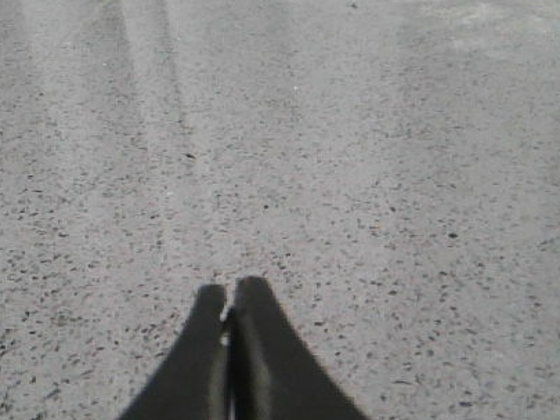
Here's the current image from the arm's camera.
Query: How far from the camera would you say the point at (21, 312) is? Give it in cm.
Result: 23.2 cm
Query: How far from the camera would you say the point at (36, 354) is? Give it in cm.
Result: 21.7 cm
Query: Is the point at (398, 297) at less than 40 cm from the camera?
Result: yes
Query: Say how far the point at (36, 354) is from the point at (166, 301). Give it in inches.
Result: 1.8 in
